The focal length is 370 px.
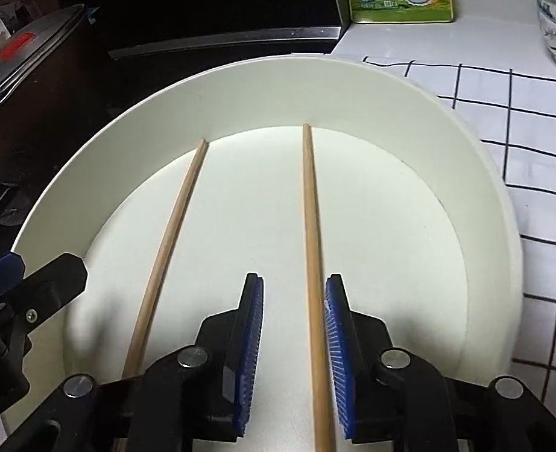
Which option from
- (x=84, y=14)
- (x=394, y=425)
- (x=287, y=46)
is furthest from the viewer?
(x=287, y=46)

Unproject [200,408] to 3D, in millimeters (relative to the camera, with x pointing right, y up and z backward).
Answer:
(-16, -38, -70)

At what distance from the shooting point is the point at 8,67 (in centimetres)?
22.6

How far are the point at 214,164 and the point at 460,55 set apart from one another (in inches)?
10.48

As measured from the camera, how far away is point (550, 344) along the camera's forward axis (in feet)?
0.507

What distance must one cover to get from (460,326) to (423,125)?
0.108 m

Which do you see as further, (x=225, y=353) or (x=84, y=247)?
(x=84, y=247)

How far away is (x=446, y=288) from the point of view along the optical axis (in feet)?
0.567

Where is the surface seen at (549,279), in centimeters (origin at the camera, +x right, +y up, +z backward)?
(15.9, -3.4, -17.4)

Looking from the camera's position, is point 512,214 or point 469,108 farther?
point 469,108

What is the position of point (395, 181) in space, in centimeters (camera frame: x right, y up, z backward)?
(7.2, 2.7, -21.9)

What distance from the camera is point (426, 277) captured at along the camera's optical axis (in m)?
0.180

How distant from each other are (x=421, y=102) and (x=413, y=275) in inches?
3.60

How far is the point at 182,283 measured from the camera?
0.735 feet

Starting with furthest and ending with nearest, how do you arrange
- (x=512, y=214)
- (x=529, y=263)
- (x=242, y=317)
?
1. (x=529, y=263)
2. (x=512, y=214)
3. (x=242, y=317)

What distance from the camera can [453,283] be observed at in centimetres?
17.3

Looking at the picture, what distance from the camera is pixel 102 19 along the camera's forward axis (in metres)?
0.543

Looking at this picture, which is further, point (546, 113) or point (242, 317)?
point (546, 113)

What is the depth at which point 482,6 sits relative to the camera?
1.093 ft

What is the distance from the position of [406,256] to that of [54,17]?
1.181 feet

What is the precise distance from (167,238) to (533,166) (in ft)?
0.863

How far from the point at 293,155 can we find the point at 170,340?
0.484 ft

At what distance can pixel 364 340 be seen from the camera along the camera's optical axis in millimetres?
89
